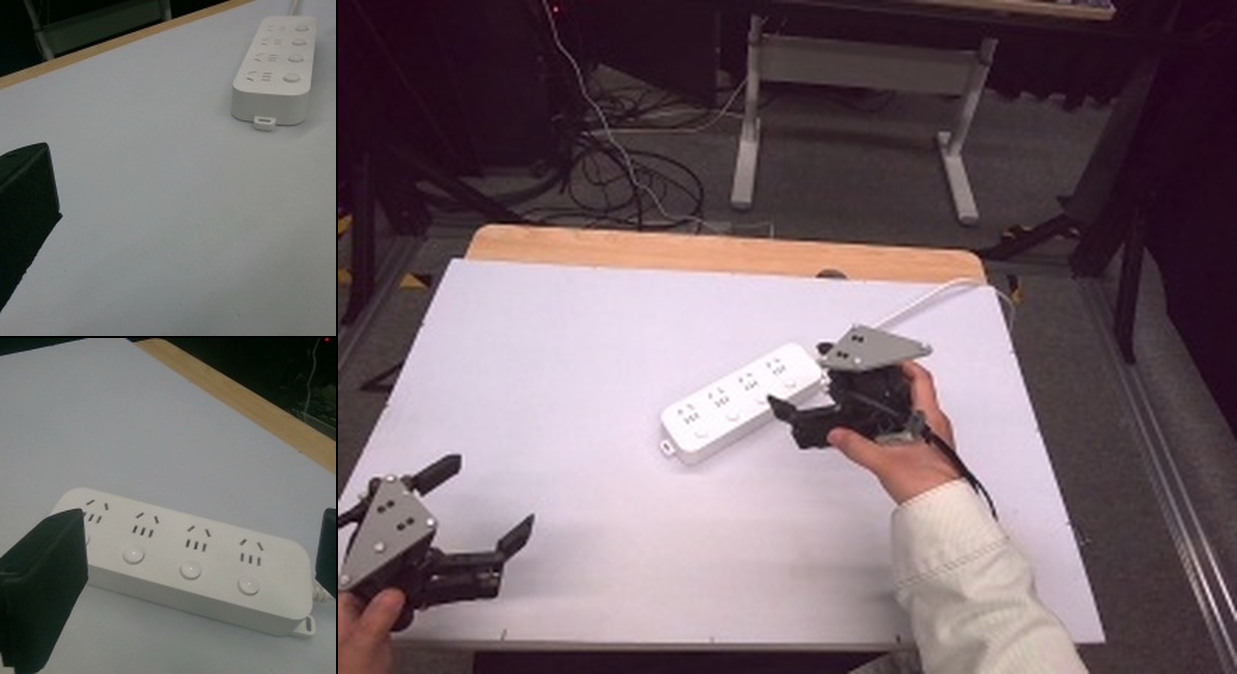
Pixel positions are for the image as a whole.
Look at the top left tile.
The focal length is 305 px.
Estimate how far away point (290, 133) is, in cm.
27.0
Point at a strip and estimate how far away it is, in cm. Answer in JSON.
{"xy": [275, 69], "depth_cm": 29.5}
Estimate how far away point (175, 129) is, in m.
0.296
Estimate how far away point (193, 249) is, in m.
0.195
